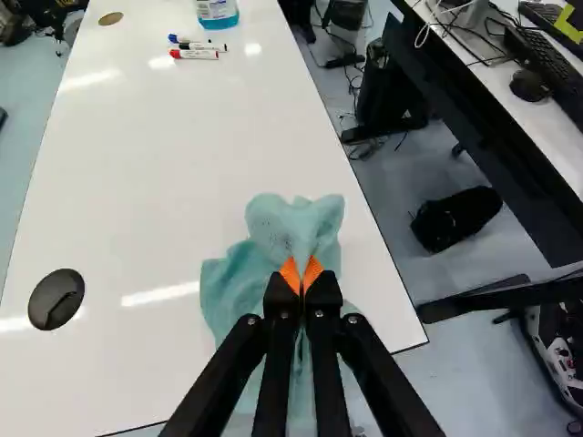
Input: the surface at (534, 15) or the surface at (64, 379) nearer to camera
Output: the surface at (64, 379)
Input: How far does the camera sit from the surface at (128, 235)? Answer in millimetres.
Output: approximately 352 mm
Input: How much further from the lens than the surface at (178, 132) is the surface at (112, 13)? Answer in millimetres.
Output: approximately 194 mm
